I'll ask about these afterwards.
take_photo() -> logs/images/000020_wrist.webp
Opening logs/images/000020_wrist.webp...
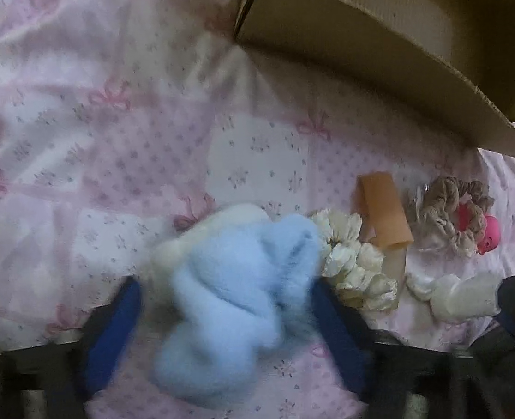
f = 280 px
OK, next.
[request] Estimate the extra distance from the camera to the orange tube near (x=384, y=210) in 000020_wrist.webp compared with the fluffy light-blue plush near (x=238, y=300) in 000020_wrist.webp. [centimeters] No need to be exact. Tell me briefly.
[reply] Around 7 cm deeper.
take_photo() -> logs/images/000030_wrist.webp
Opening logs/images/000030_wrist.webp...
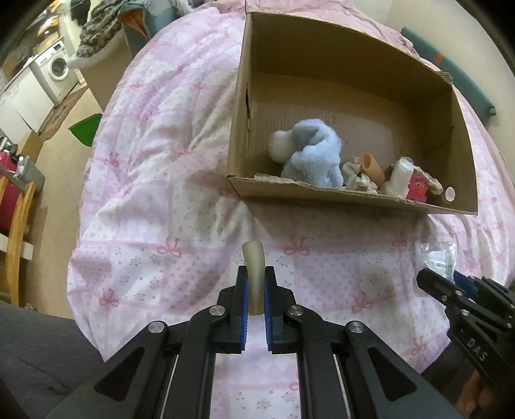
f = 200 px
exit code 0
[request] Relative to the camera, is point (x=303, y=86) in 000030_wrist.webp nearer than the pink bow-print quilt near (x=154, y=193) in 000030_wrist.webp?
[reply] No
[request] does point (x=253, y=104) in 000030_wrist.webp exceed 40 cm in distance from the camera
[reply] No
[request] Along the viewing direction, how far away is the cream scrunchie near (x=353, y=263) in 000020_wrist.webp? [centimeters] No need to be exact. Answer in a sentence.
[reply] That's 14 cm.
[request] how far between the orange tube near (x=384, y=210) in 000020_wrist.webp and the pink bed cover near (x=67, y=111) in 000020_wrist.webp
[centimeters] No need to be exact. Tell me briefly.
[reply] Roughly 19 cm in a straight line.
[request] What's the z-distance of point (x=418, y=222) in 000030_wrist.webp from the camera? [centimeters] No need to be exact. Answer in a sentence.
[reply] It's roughly 20 cm from the lens.
